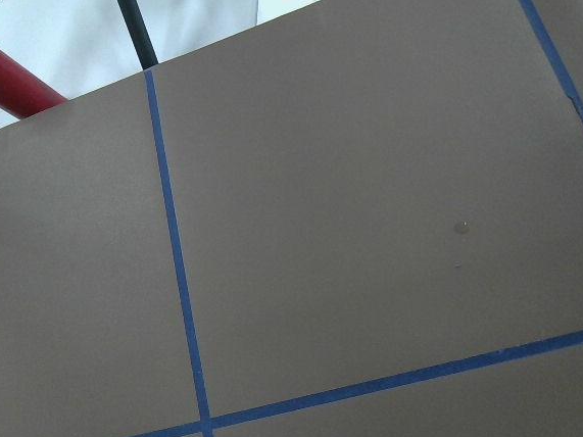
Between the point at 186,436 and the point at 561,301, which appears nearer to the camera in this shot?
the point at 561,301

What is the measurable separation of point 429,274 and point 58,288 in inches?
15.29

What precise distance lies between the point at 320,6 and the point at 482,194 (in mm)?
270

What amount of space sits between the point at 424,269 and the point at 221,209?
20.9 cm

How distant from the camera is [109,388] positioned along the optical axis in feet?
1.536

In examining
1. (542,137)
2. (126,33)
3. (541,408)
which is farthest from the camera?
(126,33)

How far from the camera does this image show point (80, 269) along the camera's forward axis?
51.3 cm

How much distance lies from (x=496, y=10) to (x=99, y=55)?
0.547 m

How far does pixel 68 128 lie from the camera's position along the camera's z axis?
22.39 inches

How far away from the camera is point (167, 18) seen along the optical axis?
701mm

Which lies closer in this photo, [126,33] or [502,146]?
[502,146]

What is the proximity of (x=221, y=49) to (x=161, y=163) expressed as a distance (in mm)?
148

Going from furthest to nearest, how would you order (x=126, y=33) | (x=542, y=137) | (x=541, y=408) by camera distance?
(x=126, y=33)
(x=542, y=137)
(x=541, y=408)

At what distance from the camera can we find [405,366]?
0.407 meters

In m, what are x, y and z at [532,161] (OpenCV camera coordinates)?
(0.214, -0.050, 0.427)

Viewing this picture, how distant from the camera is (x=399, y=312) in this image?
420mm

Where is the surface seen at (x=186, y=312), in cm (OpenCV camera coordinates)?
(-10.5, 9.4, 46.9)

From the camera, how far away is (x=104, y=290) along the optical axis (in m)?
0.498

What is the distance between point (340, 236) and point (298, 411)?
0.164m

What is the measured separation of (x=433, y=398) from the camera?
395 mm

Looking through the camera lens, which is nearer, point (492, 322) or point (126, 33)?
point (492, 322)

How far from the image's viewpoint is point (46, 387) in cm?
48.5

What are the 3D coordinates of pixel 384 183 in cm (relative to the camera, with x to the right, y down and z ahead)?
(8.8, -3.3, 45.5)
